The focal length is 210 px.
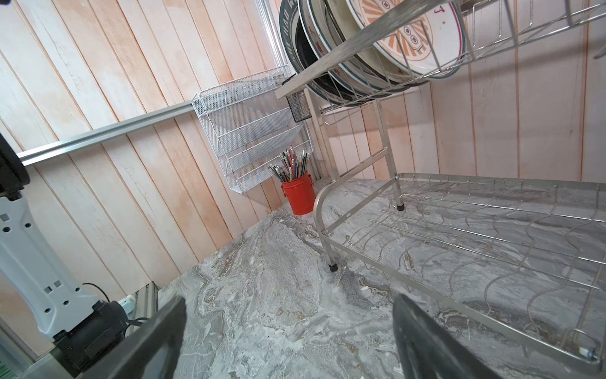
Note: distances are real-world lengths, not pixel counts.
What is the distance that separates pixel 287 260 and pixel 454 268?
320 millimetres

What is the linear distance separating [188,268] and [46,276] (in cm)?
46.5

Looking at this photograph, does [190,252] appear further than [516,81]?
Yes

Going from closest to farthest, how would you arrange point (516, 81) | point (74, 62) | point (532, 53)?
point (532, 53) < point (516, 81) < point (74, 62)

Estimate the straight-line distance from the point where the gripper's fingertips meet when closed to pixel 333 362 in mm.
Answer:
257

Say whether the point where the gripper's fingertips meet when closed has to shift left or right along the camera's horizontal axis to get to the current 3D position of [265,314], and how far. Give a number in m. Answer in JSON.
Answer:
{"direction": "left", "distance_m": 0.041}

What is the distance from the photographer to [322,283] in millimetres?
407

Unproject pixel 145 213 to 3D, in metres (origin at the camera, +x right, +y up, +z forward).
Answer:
(-0.442, -0.080, 0.658)

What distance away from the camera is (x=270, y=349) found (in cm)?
32.8

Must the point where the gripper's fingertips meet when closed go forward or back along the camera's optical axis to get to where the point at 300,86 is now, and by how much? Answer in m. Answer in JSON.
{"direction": "forward", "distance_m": 0.176}

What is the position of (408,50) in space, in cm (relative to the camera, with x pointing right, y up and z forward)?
(14.2, 14.9, 24.9)

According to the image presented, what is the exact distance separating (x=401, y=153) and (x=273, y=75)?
50.9 centimetres

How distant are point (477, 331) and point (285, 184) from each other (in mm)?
507

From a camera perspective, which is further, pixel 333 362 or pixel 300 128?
pixel 300 128

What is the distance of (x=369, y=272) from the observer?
0.39 m

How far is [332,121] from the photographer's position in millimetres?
816

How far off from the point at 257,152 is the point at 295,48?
0.45 m

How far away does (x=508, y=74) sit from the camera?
408 mm

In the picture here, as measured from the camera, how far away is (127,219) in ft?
2.08

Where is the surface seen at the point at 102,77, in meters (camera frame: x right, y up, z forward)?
(-0.516, 0.283, 0.589)

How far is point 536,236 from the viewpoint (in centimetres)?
32.6

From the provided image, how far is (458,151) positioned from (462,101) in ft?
0.36

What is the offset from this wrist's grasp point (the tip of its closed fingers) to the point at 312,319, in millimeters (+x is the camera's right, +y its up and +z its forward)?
(41, -154, 252)

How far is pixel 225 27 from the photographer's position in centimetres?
74.6

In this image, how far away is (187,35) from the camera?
689mm

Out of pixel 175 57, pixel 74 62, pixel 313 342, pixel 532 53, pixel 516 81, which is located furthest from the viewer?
pixel 175 57

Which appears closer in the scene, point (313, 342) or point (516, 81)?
point (313, 342)
